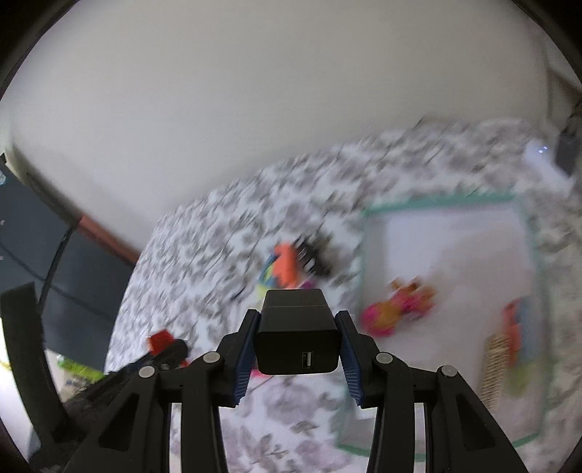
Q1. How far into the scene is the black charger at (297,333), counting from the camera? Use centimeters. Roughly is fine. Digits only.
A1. 10

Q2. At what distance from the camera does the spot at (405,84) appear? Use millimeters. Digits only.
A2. 310

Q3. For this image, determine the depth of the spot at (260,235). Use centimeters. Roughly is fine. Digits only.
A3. 42

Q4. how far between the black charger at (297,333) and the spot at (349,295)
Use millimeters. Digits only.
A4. 193

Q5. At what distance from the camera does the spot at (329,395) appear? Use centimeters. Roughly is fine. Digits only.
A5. 22

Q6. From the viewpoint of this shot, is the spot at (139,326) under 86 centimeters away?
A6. yes

